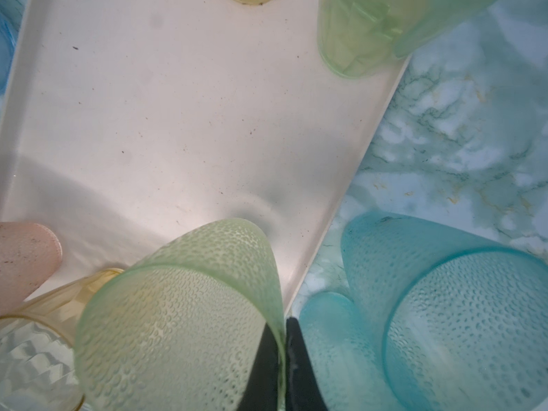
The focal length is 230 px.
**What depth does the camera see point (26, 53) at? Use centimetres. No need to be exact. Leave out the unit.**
18

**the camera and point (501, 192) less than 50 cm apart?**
Yes

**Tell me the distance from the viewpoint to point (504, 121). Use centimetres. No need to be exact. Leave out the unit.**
20

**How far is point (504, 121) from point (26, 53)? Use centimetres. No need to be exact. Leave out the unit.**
39

